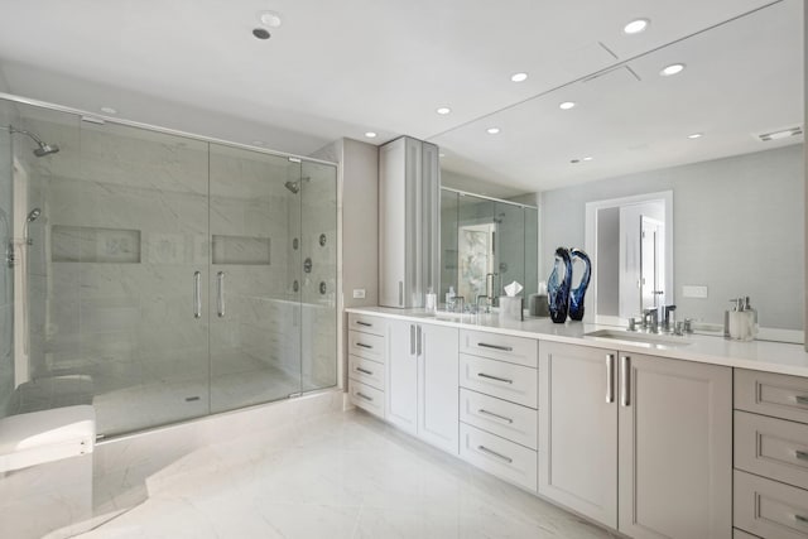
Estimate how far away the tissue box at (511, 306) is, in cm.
264.3
